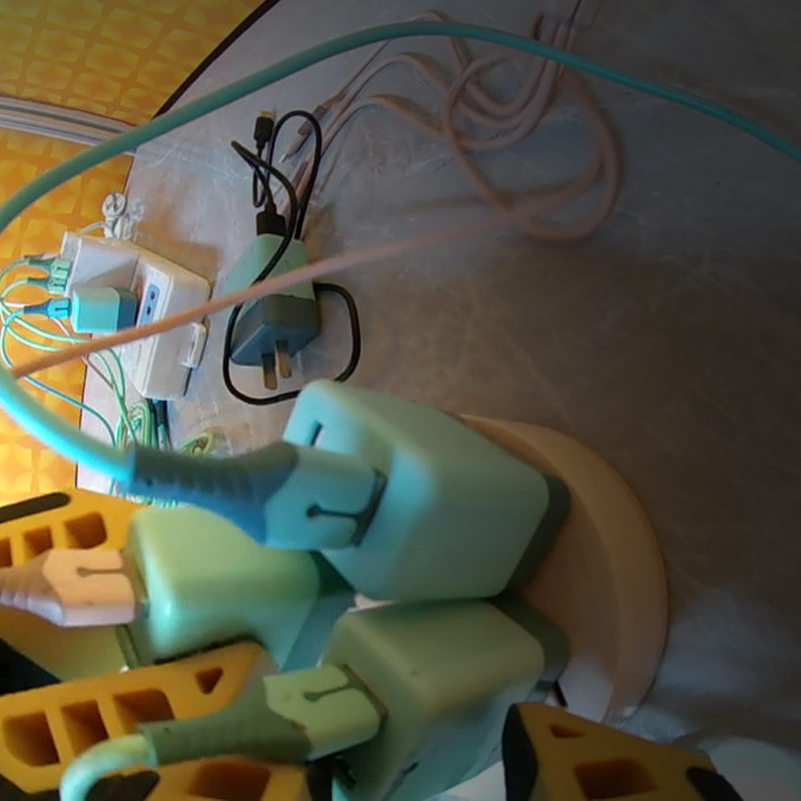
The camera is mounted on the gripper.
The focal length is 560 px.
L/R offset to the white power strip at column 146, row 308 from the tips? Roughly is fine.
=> 18cm left.
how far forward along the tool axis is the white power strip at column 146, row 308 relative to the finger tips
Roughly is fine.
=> 26cm.
